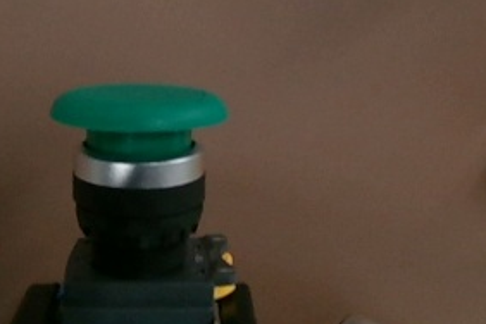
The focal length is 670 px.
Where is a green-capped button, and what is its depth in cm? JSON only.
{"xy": [133, 123], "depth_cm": 13.4}
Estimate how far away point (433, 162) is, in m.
0.391
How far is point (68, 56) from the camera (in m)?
0.347
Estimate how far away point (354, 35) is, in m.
0.371
